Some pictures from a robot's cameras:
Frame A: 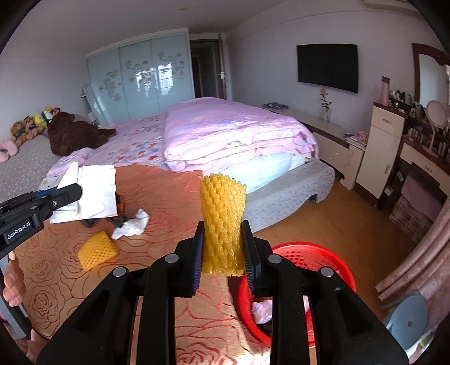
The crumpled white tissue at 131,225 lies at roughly 27cm from the camera.
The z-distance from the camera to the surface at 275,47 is 193cm.
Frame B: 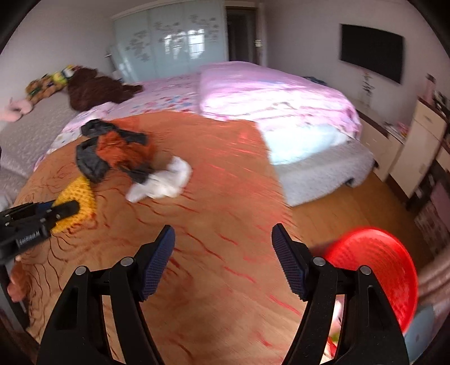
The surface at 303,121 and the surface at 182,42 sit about 329cm from each other.
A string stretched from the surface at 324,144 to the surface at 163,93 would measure 114cm.
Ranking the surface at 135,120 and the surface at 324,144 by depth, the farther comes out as the surface at 324,144.
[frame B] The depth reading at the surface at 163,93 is 112cm.
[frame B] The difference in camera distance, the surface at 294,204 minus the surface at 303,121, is 20cm.
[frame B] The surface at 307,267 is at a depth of 7cm.
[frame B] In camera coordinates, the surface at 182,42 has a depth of 246cm.
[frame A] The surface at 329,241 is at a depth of 86cm.
